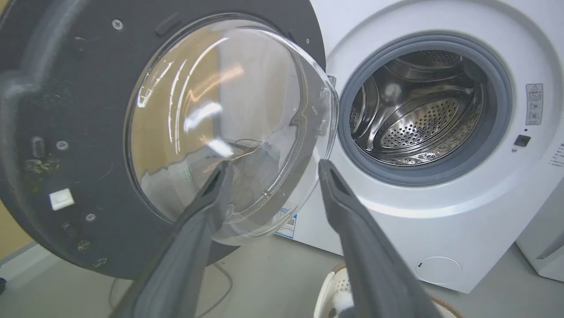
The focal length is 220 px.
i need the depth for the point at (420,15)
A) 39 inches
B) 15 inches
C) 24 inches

B

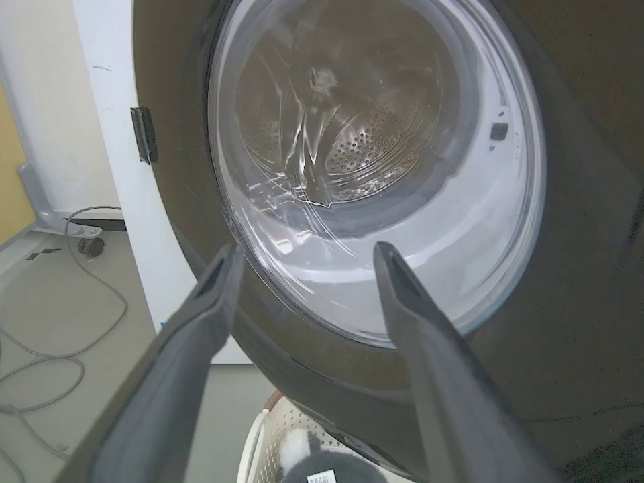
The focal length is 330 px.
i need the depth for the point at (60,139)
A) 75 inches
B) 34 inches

B

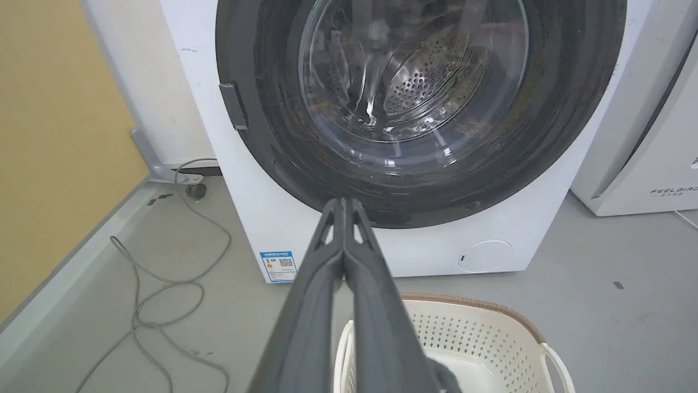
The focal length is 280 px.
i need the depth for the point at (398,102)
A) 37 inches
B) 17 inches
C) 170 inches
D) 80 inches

B

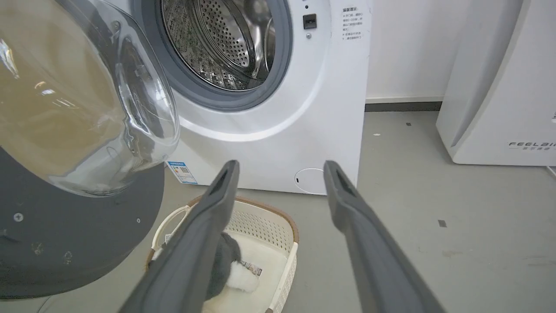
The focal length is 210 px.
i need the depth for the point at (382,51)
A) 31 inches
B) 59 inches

A

